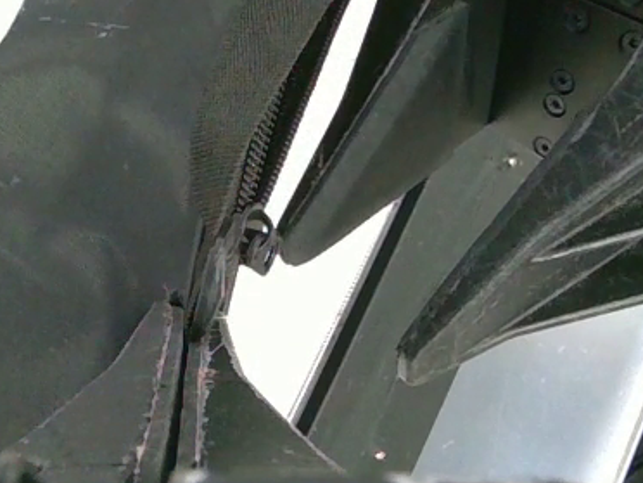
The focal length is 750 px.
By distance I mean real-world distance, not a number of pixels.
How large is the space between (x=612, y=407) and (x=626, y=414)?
4.5 cm

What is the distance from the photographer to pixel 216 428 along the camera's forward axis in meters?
0.085

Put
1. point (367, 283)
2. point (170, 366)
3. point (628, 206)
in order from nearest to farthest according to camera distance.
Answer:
point (170, 366), point (628, 206), point (367, 283)

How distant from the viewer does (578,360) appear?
30.52 inches

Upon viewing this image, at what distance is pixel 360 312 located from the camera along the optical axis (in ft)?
1.658

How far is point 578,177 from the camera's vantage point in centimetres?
15.0

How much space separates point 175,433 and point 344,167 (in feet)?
0.337

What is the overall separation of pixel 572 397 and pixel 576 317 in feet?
2.135

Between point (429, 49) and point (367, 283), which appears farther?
point (367, 283)

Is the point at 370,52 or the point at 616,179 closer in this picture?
the point at 616,179

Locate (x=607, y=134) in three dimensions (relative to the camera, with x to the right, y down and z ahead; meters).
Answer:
(0.053, -0.020, 0.148)

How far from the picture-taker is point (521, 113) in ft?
0.706

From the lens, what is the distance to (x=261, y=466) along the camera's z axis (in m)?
0.076

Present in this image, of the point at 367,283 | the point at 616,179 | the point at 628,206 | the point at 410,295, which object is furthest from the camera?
the point at 410,295

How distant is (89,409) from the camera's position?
0.090 meters

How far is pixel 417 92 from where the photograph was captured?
18.3 centimetres

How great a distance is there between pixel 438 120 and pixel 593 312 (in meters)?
0.060

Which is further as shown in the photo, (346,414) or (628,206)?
(346,414)

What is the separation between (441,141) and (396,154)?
2.1 centimetres

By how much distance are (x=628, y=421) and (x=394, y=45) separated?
85.2 centimetres

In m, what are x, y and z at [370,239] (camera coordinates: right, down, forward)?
(0.030, -0.001, 0.498)

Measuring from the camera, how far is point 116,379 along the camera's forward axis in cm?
10.0

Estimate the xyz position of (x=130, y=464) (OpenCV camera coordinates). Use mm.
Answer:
(-19, 22, 73)
